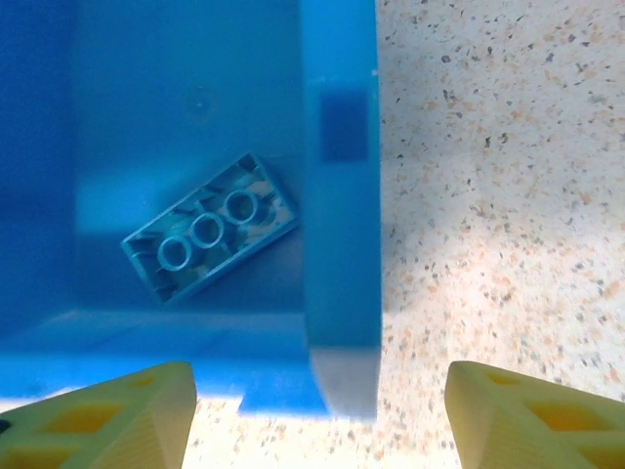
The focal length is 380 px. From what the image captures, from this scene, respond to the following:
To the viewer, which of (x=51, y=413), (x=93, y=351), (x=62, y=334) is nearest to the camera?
(x=51, y=413)

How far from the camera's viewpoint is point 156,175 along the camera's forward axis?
0.17 m

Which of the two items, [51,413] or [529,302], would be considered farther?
[529,302]

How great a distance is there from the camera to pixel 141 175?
0.17 metres

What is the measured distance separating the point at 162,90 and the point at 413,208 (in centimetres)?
12.5

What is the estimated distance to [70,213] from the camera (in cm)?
17.5

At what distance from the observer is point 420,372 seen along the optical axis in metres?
0.16

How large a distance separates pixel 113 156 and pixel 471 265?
167mm

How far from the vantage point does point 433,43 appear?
0.527 feet

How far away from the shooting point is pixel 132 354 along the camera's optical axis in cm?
12.7

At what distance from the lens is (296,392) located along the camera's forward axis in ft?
0.38

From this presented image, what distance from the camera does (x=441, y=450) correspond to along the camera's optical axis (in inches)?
6.21

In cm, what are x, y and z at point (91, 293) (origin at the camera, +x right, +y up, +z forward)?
(-10.4, -2.6, 17.8)

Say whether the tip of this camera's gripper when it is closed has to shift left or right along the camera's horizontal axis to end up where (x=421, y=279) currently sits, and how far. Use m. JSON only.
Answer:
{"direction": "right", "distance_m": 0.044}

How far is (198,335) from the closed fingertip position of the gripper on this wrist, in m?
0.07

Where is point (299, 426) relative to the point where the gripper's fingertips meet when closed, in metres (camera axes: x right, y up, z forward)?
(-0.008, -0.048, 0.074)

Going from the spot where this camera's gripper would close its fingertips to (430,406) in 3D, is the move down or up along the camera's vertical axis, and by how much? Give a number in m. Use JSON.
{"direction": "down", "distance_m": 0.036}

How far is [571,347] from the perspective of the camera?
5.95 inches

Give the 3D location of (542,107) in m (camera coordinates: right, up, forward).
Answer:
(0.093, 0.053, 0.154)

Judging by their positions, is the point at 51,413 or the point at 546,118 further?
the point at 546,118

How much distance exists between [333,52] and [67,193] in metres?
0.17

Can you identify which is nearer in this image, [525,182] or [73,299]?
[525,182]

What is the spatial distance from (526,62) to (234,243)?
0.462 feet

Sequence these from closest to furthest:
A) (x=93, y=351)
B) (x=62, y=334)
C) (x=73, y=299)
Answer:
1. (x=93, y=351)
2. (x=62, y=334)
3. (x=73, y=299)

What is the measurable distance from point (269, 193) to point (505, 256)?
99 millimetres

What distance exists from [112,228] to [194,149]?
2.10 inches

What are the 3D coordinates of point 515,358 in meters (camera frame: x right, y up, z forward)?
(0.082, -0.049, 0.154)
